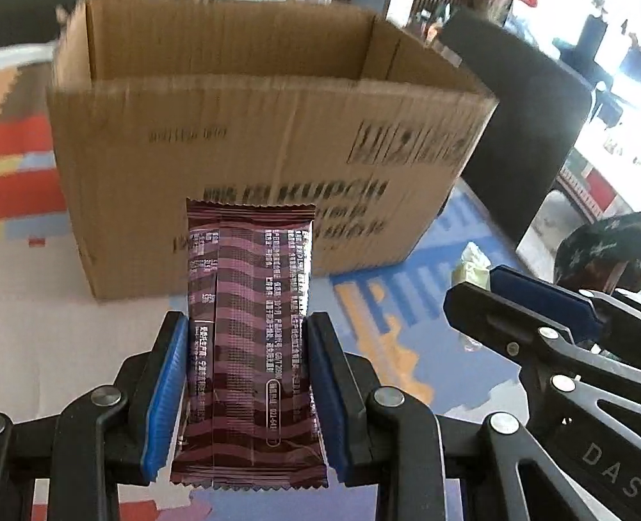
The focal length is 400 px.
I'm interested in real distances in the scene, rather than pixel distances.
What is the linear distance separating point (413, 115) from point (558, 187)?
2.065 meters

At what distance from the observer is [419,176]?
0.736 feet

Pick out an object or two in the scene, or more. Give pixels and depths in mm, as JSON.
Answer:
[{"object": "box", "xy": [251, 147], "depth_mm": 167}]

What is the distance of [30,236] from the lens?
235 millimetres

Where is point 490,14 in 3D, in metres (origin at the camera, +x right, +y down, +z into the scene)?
(1.263, -1.610, 2.143)

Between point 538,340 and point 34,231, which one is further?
point 34,231

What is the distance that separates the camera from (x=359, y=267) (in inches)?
11.49

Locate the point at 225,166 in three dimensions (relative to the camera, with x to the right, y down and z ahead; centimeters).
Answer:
(-4.2, -4.2, 17.0)

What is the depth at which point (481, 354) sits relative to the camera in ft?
0.914

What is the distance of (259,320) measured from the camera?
0.120m

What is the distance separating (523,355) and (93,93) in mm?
181

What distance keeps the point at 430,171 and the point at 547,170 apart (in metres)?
0.538

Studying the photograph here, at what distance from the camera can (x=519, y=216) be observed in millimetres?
679

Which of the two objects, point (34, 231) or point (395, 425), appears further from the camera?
point (34, 231)

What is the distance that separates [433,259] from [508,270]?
0.159 meters

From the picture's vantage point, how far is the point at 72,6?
0.488m

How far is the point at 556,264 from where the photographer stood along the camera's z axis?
0.607m

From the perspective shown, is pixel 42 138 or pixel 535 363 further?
pixel 42 138
